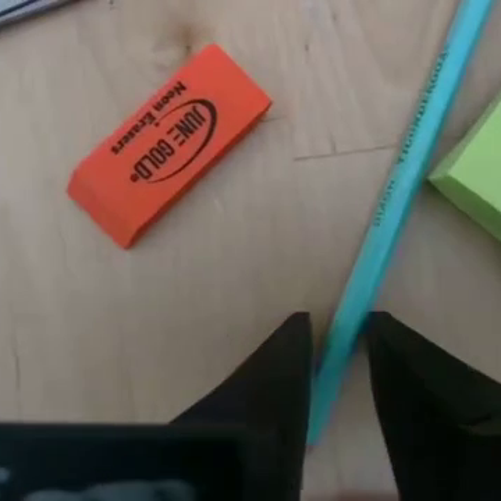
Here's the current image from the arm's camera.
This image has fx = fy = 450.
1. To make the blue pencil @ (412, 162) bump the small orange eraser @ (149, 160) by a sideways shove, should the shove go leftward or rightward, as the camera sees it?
Leftward.
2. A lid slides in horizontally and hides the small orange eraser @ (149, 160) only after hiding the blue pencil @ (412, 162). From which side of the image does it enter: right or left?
Right.
